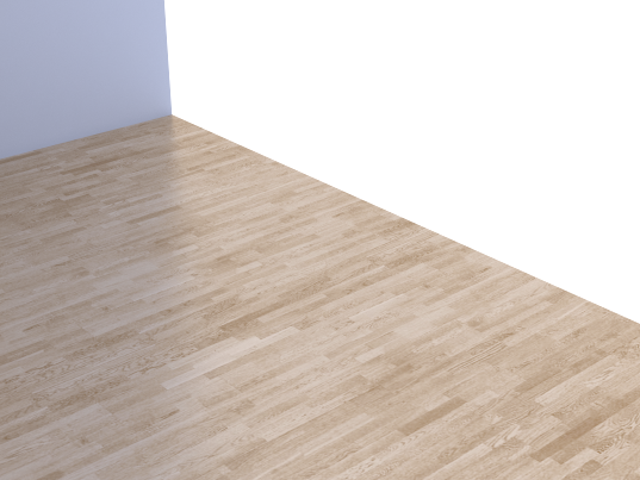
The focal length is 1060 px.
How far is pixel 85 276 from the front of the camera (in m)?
3.08

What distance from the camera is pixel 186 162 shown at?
388cm

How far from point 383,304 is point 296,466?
726 mm

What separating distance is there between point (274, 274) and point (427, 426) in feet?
2.71

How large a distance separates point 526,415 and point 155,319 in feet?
3.33

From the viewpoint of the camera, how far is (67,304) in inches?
116

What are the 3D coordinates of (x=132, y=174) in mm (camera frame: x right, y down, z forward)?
(-670, -235, 3782)

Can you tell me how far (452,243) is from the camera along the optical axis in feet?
10.6

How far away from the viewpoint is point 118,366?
2.65 m

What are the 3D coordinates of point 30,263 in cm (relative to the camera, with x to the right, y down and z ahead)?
(-86, 7, 316)

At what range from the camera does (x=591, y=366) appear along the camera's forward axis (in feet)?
8.62

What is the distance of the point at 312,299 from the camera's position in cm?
294

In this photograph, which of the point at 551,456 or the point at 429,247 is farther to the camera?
the point at 429,247

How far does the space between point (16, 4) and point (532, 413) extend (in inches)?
94.6

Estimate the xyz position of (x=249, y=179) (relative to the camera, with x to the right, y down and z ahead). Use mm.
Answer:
(-248, -215, 3728)

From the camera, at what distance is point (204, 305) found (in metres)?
2.92

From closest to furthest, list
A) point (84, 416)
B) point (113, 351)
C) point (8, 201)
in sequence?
point (84, 416) < point (113, 351) < point (8, 201)

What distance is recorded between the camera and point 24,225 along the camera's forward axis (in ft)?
11.2

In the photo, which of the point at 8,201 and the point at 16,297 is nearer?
the point at 16,297

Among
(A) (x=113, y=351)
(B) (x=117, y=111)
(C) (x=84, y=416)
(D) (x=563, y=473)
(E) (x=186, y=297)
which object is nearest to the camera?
(D) (x=563, y=473)

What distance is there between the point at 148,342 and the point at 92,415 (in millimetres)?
325

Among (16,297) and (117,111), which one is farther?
(117,111)

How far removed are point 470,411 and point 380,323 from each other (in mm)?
439
